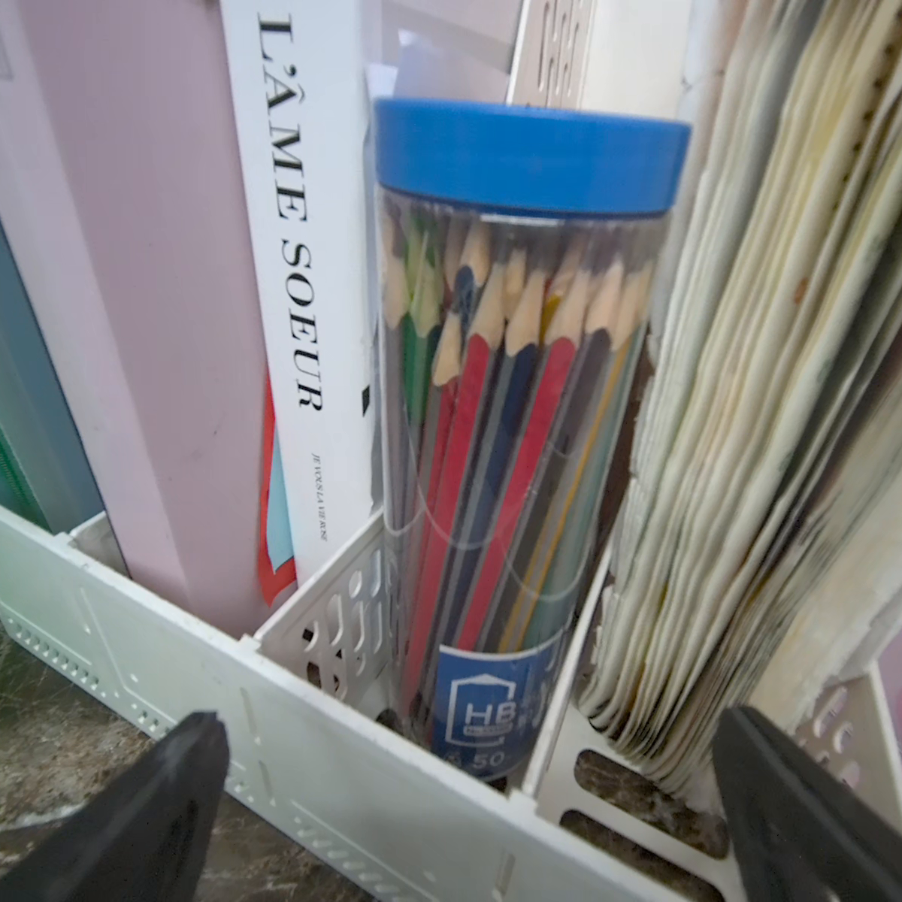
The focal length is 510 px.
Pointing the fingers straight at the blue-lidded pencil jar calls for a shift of 1cm to the right and 9cm up.
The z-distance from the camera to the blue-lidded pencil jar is 9cm.
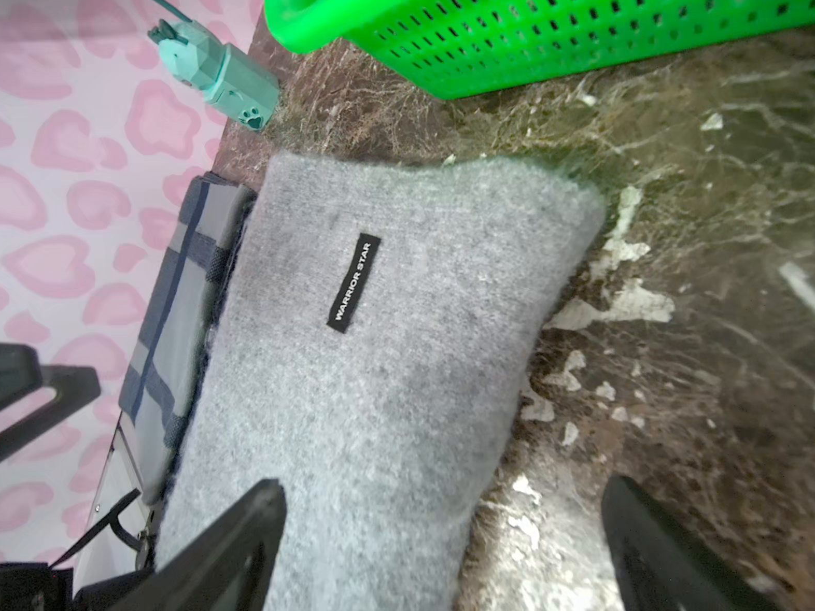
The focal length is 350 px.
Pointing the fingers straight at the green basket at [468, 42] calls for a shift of 1cm to the right and 11cm up.
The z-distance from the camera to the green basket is 15cm.
